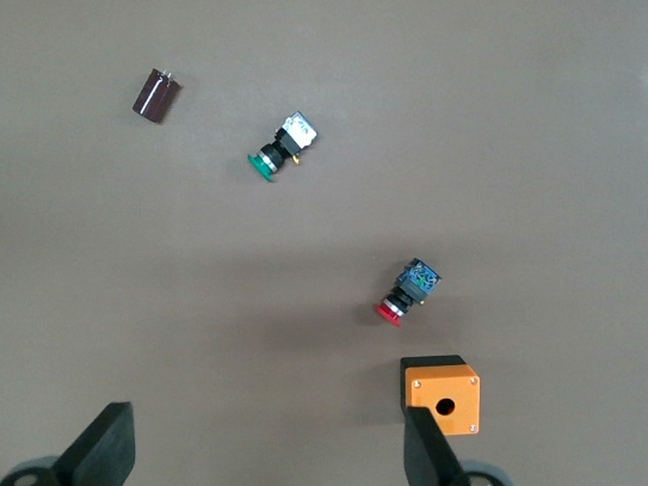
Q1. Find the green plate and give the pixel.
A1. No green plate in this image.

Q2. What depth does the camera see the surface at (370, 77) at?
A2. 0.524 m.

Q3. Is an orange box visible?
A3. Yes.

Q4. Looking at this photo, what's the depth of the surface at (519, 73)?
A4. 0.531 m.

